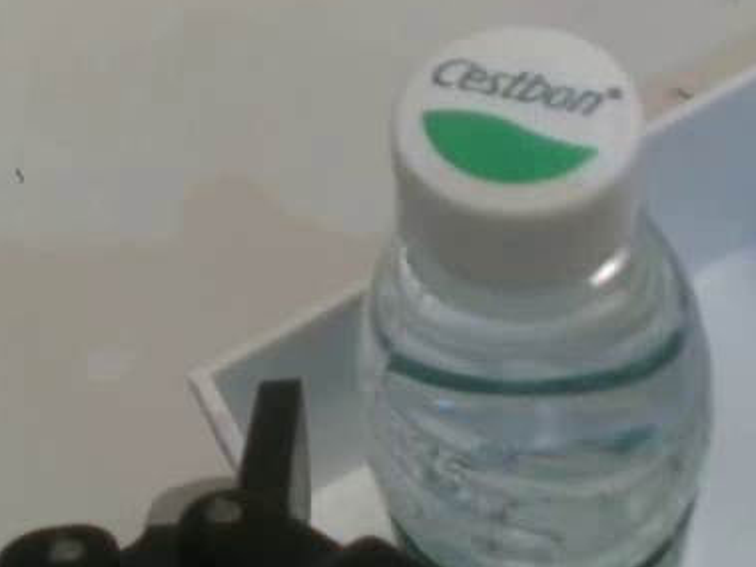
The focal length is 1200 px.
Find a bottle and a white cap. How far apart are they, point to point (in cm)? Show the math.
Bottle: pixel (535, 364), depth: about 16.9 cm
White cap: pixel (517, 120), depth: about 14.8 cm
Offset in the image plane: about 3.3 cm
Depth offset = 16.9 - 14.8 = 2.1 cm
Distance = sqrt(offset in the image plane^2 + depth offset^2) = sqrt(3.3^2 + 2.1^2) = 3.9 cm
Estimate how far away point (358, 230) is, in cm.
37.4
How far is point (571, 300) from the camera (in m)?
0.162
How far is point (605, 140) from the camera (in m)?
0.144
